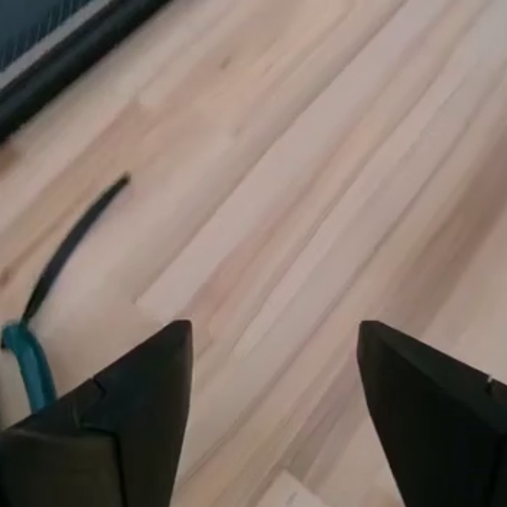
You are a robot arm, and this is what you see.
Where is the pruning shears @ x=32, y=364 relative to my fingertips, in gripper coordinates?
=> left 113 millimeters, down 72 millimeters, forward 105 millimeters
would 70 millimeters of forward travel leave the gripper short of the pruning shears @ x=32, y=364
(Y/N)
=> Y
